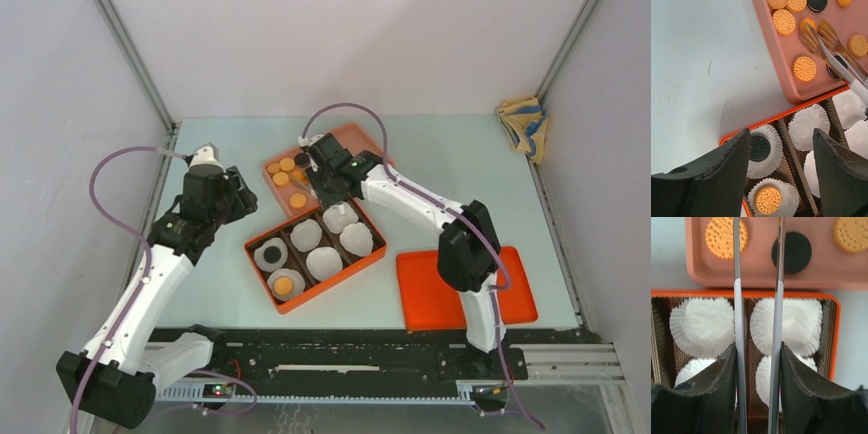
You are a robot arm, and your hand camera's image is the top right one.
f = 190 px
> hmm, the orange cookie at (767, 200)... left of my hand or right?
Looks like left.
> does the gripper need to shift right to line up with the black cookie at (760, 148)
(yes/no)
No
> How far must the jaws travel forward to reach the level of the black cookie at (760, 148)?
I'd say 0.08 m.
